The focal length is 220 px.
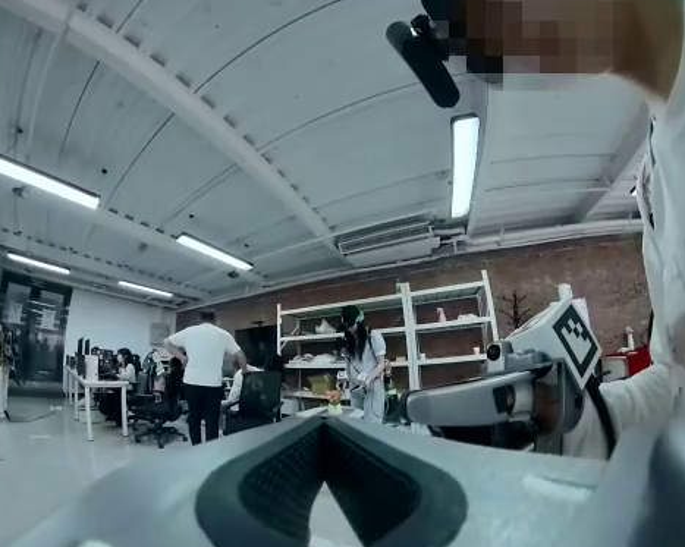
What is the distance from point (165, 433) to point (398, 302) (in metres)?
3.782

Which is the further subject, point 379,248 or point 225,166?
point 379,248

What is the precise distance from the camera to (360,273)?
3.810 m

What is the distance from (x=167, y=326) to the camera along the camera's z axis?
4.720 meters

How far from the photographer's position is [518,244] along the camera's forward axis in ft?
9.138

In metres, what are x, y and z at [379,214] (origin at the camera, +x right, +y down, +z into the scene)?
(0.492, -0.789, 2.976)

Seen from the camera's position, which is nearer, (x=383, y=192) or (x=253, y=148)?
(x=253, y=148)

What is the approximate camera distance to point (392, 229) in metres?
2.952

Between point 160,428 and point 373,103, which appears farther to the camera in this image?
point 160,428

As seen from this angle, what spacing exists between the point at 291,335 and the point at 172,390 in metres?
2.113

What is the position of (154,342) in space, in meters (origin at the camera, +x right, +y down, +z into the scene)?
(-4.769, 1.626, 4.299)

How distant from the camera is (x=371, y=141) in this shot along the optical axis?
191.0 cm

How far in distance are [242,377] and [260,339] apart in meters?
1.497

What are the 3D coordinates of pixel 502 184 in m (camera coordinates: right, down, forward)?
(1.909, -1.113, 2.358)

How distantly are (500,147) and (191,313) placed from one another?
21.470ft

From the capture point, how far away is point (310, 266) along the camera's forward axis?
4189 millimetres

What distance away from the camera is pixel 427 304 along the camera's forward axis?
320.9 centimetres

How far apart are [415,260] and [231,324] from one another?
162.26 inches

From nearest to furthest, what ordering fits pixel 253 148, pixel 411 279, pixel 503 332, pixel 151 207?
pixel 253 148 < pixel 151 207 < pixel 503 332 < pixel 411 279

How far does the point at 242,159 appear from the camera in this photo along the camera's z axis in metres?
1.683

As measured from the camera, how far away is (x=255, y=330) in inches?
147.66

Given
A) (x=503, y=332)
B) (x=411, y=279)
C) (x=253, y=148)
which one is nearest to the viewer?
(x=253, y=148)

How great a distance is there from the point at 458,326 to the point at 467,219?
1471 mm
